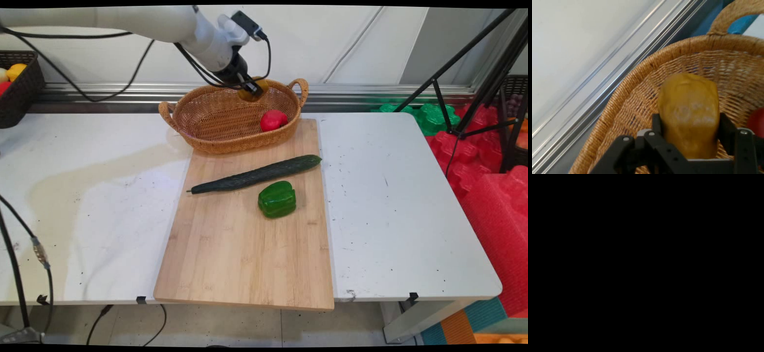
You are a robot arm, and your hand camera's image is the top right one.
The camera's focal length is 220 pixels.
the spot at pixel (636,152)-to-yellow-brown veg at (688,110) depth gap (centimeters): 2.6
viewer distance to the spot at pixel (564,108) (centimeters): 40.1
